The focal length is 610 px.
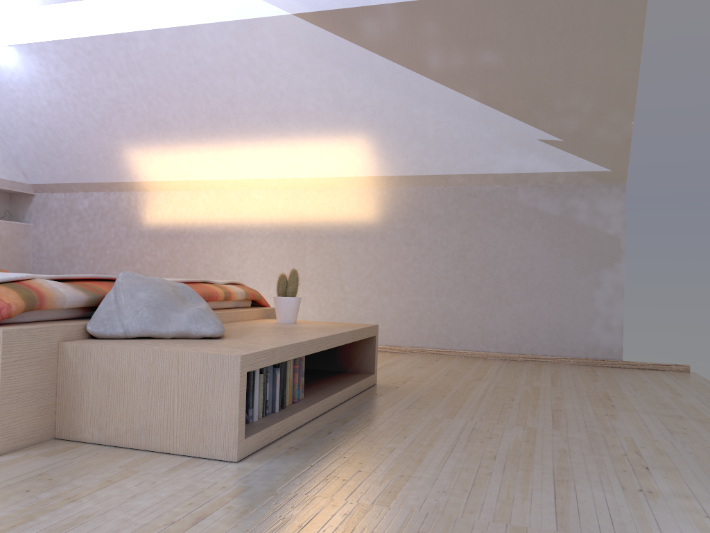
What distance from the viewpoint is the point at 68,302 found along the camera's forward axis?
2.10 metres

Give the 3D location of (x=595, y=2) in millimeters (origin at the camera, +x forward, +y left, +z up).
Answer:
(3440, -1344, 1476)

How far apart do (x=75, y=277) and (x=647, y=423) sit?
230cm

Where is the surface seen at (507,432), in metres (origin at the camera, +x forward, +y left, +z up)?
(2.21, -0.55, -0.60)

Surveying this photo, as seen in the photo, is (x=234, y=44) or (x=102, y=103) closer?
(x=234, y=44)

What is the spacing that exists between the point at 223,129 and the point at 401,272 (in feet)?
5.65

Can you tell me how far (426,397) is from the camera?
2844mm

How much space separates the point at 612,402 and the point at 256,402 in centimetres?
174

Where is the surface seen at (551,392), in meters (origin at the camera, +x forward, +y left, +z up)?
(3.08, -0.98, -0.63)

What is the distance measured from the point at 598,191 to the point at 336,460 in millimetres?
3123

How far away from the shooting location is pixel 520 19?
11.8 ft

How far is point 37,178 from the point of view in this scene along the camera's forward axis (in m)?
5.50

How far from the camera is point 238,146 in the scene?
4.72m

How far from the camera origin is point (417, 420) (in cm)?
235

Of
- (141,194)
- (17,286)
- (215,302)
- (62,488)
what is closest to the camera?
(62,488)

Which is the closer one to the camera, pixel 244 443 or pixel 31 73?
pixel 244 443

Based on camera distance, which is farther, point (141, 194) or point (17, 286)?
point (141, 194)

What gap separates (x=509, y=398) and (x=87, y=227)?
13.6 feet

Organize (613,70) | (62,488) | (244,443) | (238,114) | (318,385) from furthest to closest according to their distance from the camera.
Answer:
(238,114)
(613,70)
(318,385)
(244,443)
(62,488)

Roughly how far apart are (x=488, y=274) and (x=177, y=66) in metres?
2.66

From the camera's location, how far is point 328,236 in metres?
4.76

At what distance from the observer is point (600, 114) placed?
3863mm

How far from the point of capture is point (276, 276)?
4882 millimetres
